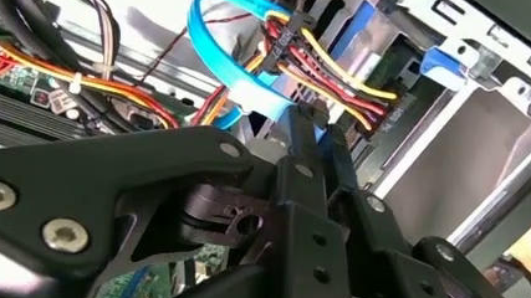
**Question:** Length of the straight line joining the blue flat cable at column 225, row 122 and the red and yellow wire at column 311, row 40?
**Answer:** 11.9 cm

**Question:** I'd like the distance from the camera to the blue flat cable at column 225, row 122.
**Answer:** 28.4 cm

